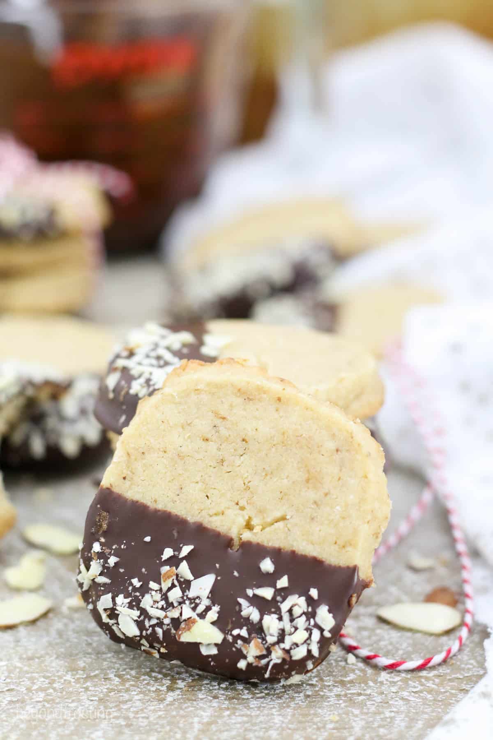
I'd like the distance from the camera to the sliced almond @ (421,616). ~25.8 cm
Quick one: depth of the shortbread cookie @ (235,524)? ~23.3 cm
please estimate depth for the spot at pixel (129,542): ~23.5 cm
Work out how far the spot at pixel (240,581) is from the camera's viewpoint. ~23.0 cm
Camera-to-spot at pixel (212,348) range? ~26.2 cm
